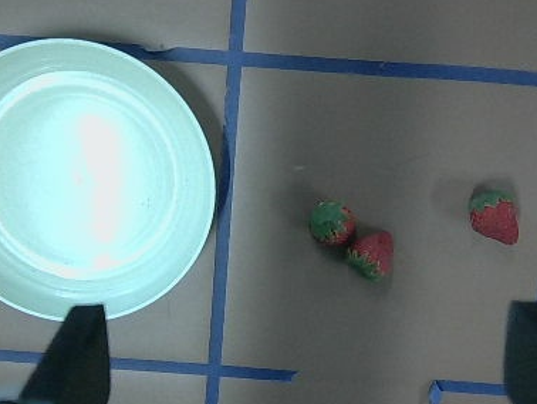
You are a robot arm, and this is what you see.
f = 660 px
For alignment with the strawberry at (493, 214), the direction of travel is right.
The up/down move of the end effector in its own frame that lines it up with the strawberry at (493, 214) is 5.5 cm down.
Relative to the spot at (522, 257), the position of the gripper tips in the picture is lower.
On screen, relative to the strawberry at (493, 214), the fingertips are lower.
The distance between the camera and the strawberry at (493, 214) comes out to 44.2 cm.
